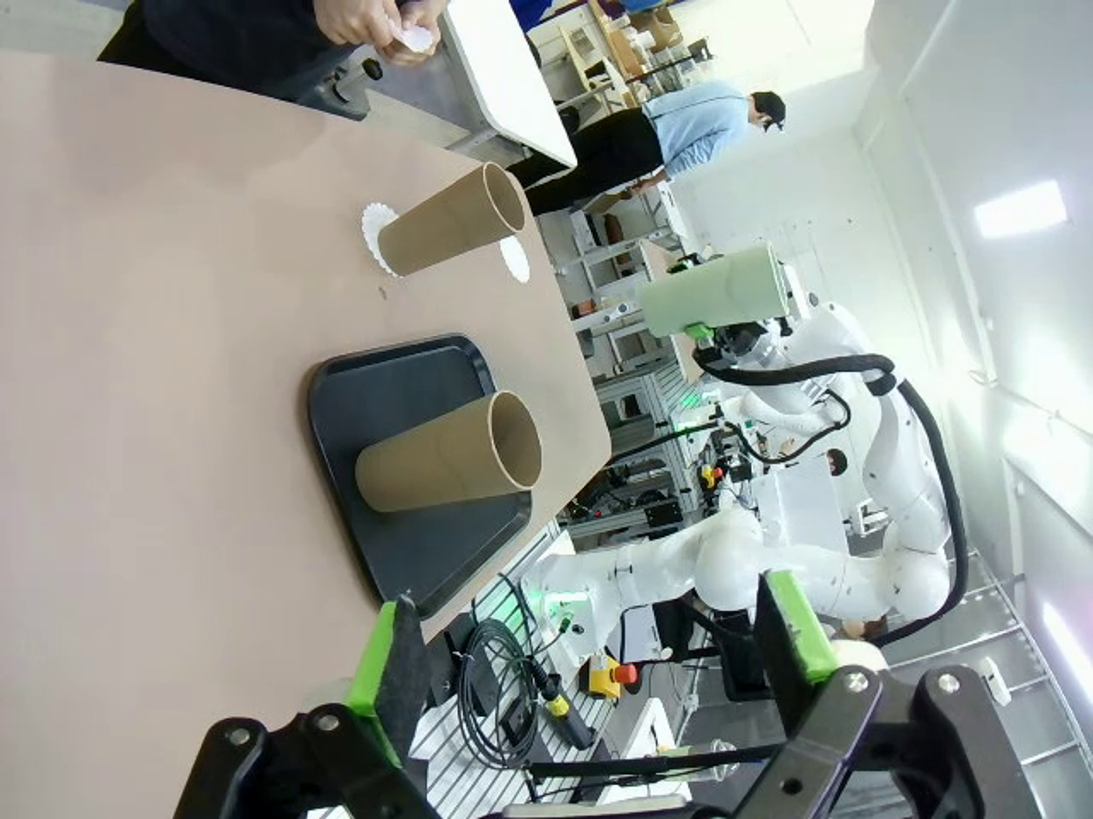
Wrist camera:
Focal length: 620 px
* **further back: the cup at (480, 451) or the black tray:** black tray
* **longest extent of the cup at (480, 451) (centimeters):** 17.3
* **width (the cup at (480, 451)) (centimeters):** 7.3
